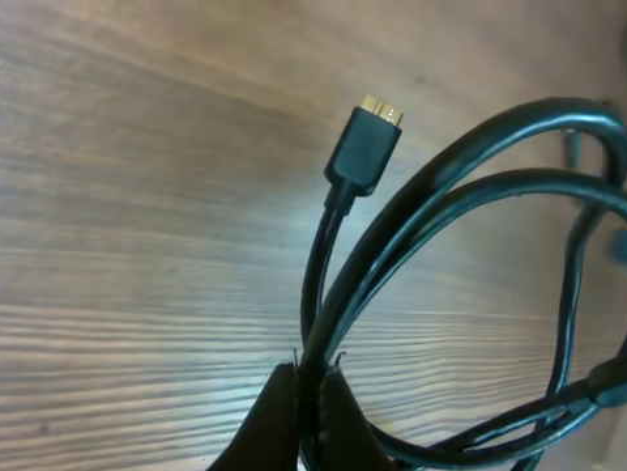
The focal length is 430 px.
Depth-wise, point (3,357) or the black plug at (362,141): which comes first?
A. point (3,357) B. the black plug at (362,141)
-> B
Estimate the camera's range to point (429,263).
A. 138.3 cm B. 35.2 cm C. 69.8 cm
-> B
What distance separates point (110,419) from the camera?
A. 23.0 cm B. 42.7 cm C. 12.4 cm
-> A
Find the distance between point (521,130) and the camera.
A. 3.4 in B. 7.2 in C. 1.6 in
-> A
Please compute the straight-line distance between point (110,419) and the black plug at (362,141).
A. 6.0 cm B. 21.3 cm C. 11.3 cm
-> B
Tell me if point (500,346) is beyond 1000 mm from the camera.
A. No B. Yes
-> A
